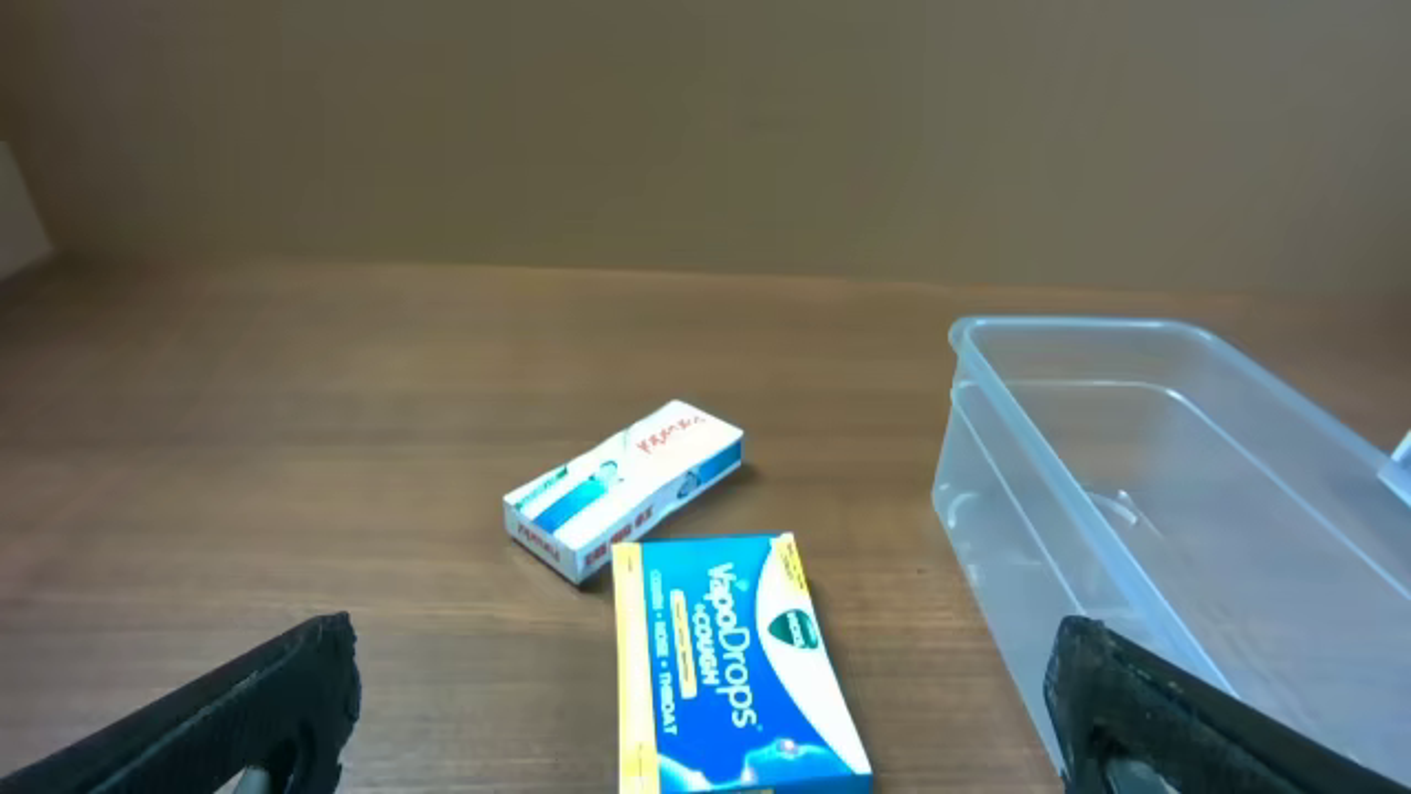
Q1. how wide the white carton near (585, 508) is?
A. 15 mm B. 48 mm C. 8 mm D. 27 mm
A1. B.

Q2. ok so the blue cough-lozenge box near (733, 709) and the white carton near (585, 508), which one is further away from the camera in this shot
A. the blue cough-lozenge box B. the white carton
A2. B.

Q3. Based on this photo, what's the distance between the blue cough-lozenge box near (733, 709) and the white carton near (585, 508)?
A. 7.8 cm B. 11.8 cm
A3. B.

